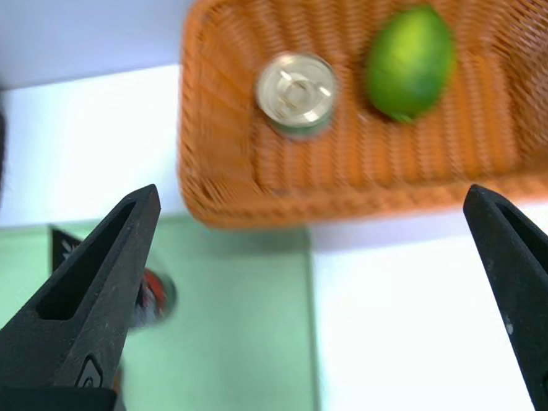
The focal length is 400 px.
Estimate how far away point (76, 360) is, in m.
0.069
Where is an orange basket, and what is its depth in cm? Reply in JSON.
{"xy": [529, 131], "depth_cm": 31.4}
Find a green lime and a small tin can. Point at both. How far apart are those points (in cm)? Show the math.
Green lime: at (411, 57), depth ≈ 29.0 cm
Small tin can: at (295, 83), depth ≈ 32.9 cm
Difference in the image plane ≈ 8.2 cm
Depth difference = 32.9 - 29.0 = 3.9 cm
Straight-line distance = √(difference in the image plane² + depth difference²) = √(8.2² + 3.9²) = 9.1 cm
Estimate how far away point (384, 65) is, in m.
0.296
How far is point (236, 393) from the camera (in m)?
0.323
